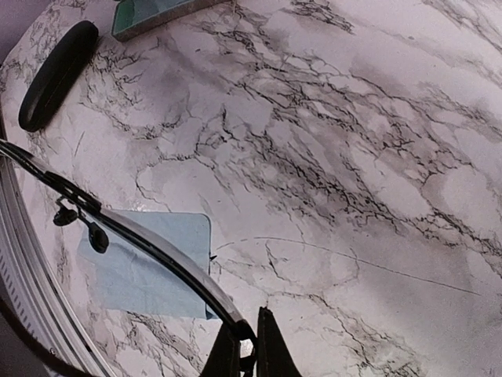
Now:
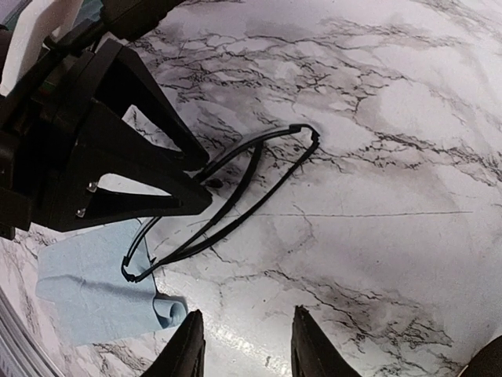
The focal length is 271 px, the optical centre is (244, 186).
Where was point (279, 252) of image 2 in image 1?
[327, 283]
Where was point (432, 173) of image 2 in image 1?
[463, 255]
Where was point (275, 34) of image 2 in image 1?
[377, 83]
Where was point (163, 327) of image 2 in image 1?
[207, 317]
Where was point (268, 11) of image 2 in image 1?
[375, 54]
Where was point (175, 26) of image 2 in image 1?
[281, 33]
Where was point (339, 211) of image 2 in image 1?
[383, 264]
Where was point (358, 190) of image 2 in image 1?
[404, 252]
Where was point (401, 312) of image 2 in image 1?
[400, 355]
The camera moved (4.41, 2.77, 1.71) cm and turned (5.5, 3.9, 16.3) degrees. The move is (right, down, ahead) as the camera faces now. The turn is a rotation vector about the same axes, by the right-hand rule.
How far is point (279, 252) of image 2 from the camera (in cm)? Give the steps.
Same point in image 1: (327, 283)
Lens distortion: too large to triangulate
Estimated depth ≈ 15.6 cm
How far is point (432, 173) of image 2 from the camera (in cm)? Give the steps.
Same point in image 1: (463, 255)
Lens distortion: too large to triangulate
Estimated depth ≈ 14.2 cm
